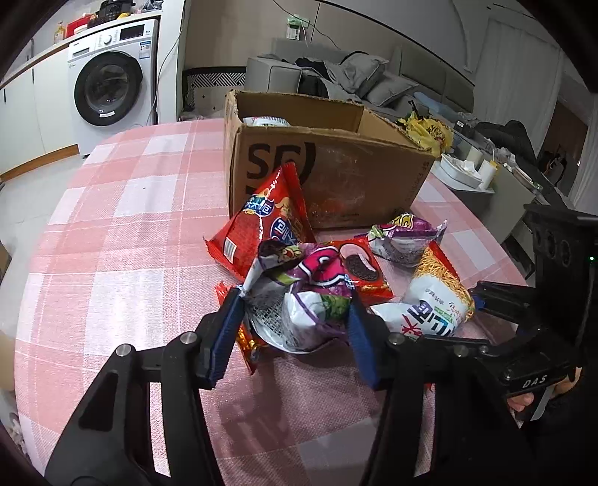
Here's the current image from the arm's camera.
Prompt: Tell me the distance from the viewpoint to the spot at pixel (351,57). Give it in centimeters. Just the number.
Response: 209.8

